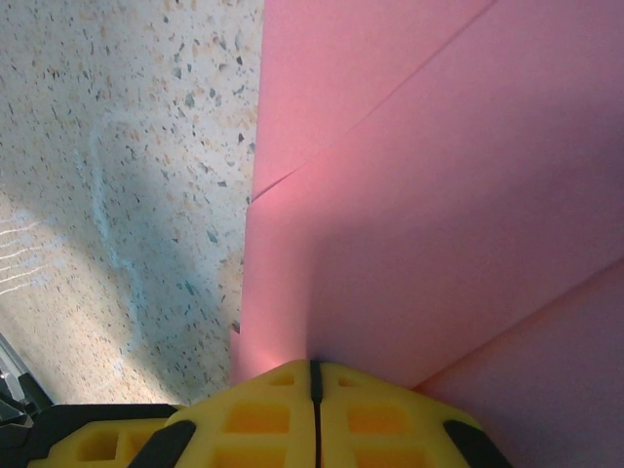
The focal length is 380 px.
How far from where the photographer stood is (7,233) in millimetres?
267

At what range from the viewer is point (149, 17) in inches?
3.55

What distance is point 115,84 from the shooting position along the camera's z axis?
11.0 centimetres

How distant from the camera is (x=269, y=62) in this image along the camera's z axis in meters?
0.072

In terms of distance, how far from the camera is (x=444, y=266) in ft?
0.206

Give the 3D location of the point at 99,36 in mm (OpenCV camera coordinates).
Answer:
(-60, -57, 107)

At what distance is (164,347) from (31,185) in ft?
0.391

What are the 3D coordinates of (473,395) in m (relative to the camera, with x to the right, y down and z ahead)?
(0.028, 0.028, 0.067)

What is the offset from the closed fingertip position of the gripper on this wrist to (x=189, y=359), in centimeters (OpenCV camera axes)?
(-4.7, 1.0, 4.6)

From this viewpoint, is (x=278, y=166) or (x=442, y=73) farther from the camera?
(x=278, y=166)

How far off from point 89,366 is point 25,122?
153mm

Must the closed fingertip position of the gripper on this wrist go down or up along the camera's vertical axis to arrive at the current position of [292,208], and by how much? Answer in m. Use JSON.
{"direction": "up", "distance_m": 0.041}

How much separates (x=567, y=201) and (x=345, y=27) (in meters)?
0.042

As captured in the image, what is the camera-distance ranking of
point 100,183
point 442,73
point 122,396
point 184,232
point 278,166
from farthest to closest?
point 122,396 → point 100,183 → point 184,232 → point 278,166 → point 442,73

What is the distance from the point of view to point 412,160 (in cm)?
6.0

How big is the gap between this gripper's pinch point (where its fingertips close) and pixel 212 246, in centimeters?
4.5

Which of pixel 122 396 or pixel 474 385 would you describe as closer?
pixel 474 385

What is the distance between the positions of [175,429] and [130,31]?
3.72 inches

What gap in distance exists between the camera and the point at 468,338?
0.211 ft

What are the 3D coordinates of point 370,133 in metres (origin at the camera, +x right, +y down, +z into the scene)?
(0.009, -0.017, 0.063)

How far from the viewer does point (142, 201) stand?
4.82 inches

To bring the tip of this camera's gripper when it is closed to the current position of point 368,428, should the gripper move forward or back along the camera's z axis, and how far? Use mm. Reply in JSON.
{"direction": "back", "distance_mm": 23}

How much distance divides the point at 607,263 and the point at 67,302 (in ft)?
0.839

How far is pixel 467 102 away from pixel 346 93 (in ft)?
0.066

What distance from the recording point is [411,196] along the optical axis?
0.062m

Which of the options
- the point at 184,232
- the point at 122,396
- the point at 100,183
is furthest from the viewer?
the point at 122,396
